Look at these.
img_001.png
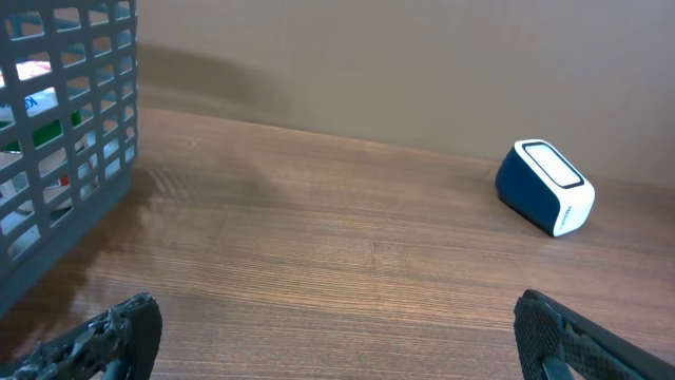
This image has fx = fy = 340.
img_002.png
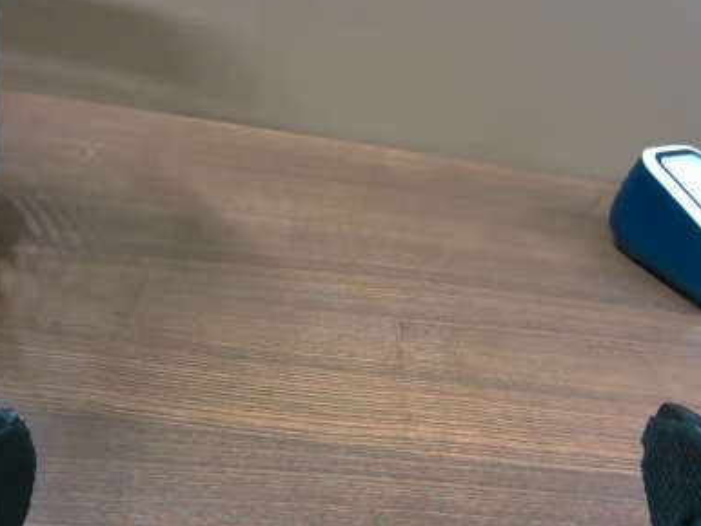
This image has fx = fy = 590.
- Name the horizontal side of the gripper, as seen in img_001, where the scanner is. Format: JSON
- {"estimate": "right"}
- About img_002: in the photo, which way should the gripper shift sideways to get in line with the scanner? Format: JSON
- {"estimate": "right"}
